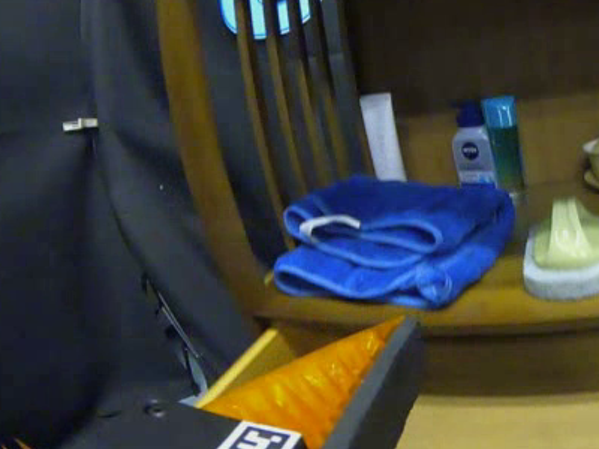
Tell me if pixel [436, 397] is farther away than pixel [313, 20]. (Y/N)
N.
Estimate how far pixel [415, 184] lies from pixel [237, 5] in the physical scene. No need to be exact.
272 millimetres.
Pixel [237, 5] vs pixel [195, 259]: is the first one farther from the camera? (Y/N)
N.
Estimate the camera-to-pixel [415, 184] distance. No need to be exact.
488 millimetres.
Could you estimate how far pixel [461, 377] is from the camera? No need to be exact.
433 millimetres.
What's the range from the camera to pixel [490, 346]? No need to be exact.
458 millimetres.
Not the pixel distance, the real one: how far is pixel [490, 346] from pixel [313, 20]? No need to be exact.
464 millimetres.
